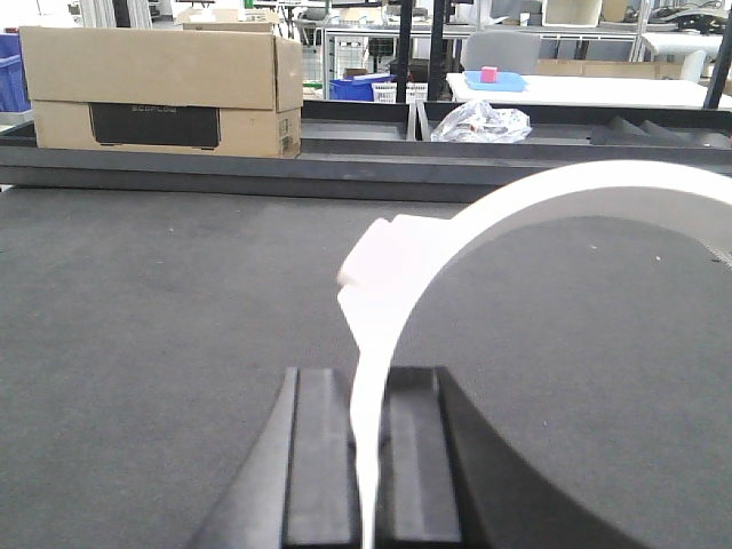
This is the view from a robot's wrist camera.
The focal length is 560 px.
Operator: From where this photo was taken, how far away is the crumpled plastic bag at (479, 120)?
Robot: 164.0 centimeters
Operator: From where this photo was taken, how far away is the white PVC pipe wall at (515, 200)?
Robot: 12.5 centimeters
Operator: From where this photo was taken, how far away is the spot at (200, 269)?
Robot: 80.3 centimeters
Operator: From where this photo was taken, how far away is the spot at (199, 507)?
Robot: 44.6 centimeters
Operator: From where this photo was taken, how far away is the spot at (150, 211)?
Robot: 99.9 centimeters
